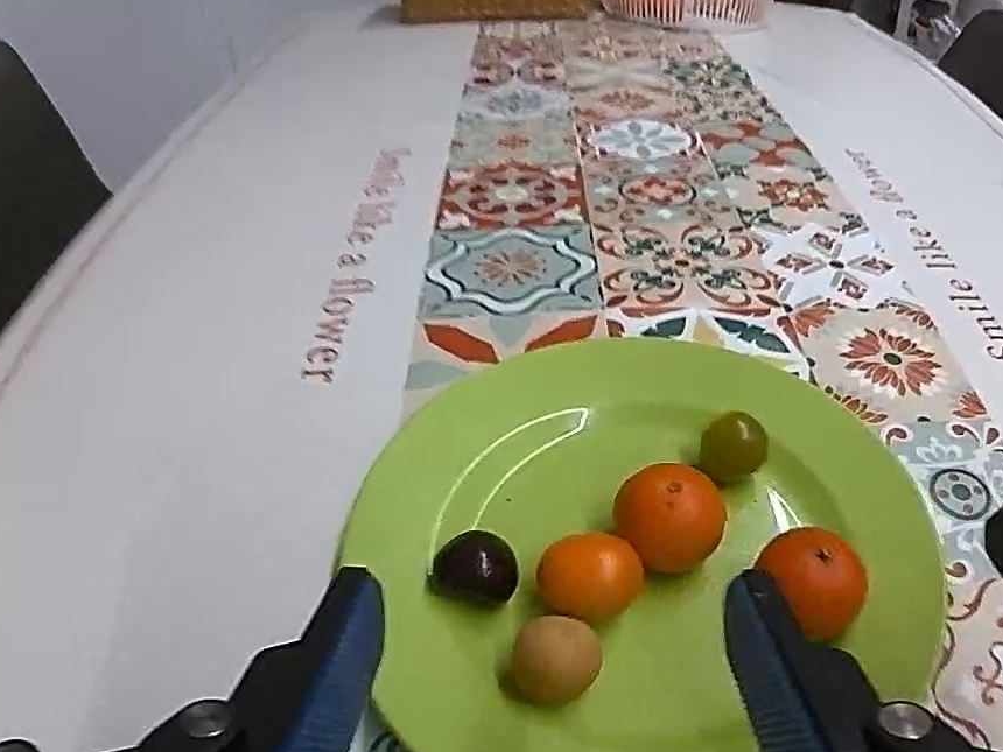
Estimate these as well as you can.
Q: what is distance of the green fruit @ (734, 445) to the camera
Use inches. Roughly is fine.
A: About 11 inches.
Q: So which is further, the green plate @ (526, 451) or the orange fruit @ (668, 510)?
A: The green plate.
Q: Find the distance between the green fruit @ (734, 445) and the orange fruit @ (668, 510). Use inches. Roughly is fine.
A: About 2 inches.
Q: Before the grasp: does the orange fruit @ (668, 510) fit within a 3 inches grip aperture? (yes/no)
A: Yes.
